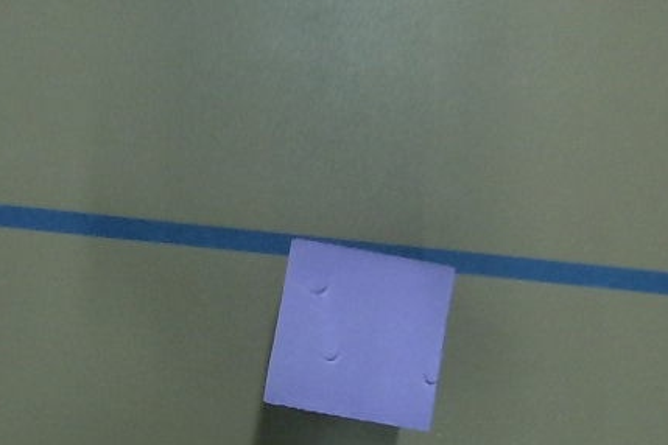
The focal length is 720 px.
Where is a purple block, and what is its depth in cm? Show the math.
Position in the image: (363, 316)
Edges: (277, 320), (441, 349)
Size in pixels = √((441 − 277)² + (349 − 320)²) = 167 px
Actual size ≈ 6.0 cm
Distance from the camera = focal length × actual size ÷ size in pixels = 720 × 6.0 ÷ 167 = 25.9 cm
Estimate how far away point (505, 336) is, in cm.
32.0
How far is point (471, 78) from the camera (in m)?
0.328
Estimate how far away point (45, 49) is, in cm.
32.6
